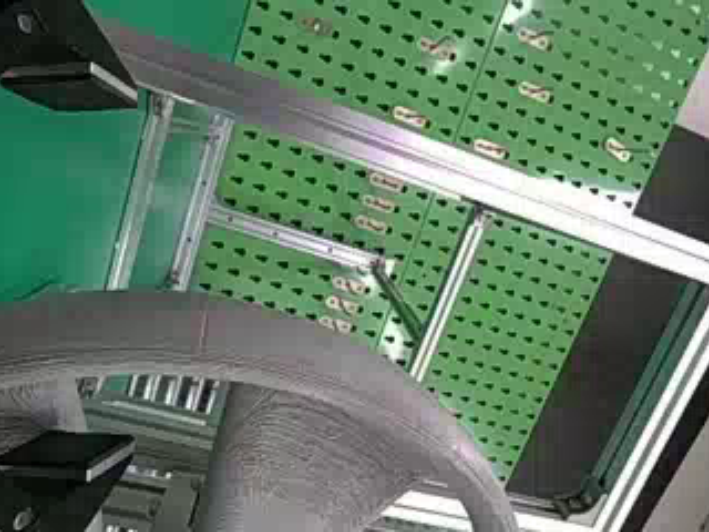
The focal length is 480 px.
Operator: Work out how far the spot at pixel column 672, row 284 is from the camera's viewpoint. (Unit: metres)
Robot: Roughly 1.295 metres.
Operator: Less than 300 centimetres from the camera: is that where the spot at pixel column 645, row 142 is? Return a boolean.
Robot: true
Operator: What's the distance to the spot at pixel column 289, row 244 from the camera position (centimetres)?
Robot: Close to 104.4 centimetres.
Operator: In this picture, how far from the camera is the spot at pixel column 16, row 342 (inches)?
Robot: Somewhere near 4.5 inches.
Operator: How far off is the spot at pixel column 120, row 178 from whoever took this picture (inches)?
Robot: Its depth is about 21.8 inches.
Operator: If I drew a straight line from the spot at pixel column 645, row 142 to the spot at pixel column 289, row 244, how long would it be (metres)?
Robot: roughly 0.881 metres
